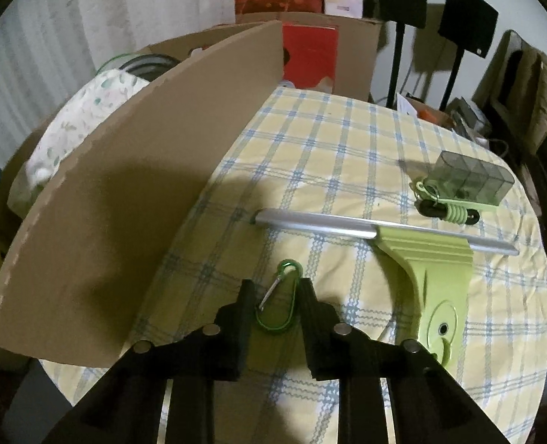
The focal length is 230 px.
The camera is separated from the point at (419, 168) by 18 cm.
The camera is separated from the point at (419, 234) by 12 cm.
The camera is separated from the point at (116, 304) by 10 cm.
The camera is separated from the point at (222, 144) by 18 cm.
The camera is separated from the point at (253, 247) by 14 cm.
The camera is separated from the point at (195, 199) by 16 cm.
